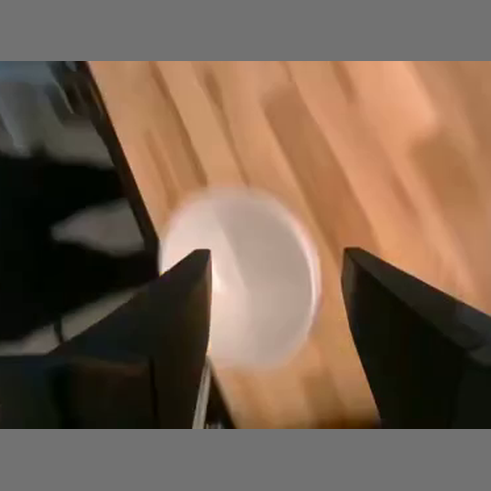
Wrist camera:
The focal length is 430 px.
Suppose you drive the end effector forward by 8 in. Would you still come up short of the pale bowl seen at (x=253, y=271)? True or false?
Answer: True
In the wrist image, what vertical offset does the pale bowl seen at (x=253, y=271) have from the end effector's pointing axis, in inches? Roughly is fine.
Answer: 6 in down
